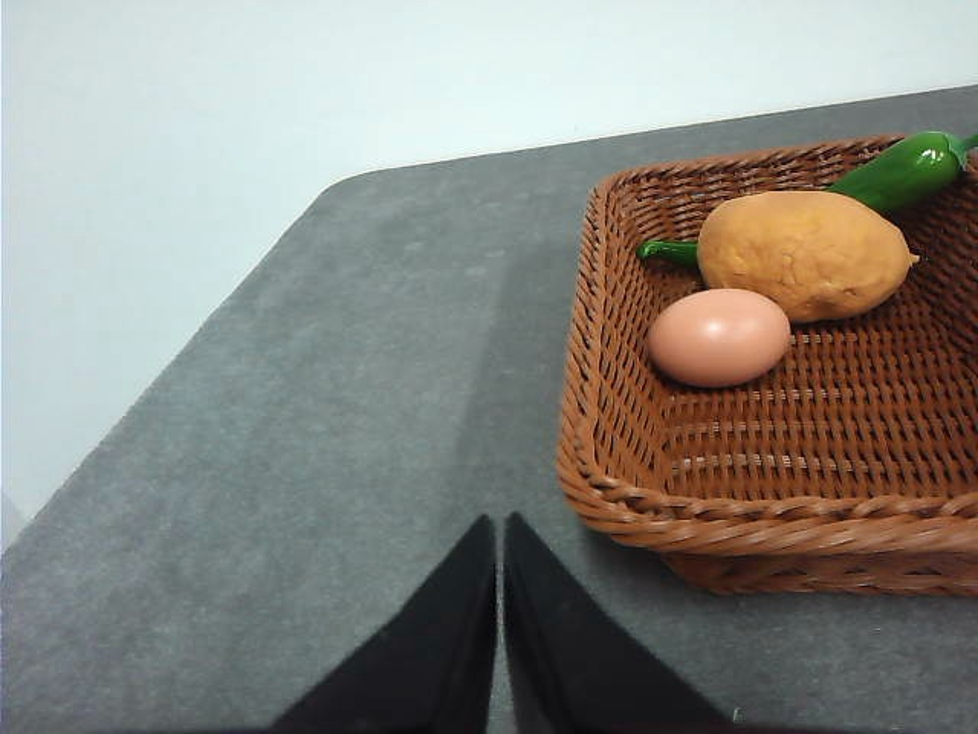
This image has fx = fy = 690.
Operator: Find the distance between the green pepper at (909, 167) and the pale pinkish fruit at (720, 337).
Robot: 5.8 inches.
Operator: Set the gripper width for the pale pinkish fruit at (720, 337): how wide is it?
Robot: 2.4 inches.
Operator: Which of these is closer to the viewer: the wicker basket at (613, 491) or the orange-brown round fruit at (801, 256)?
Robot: The wicker basket.
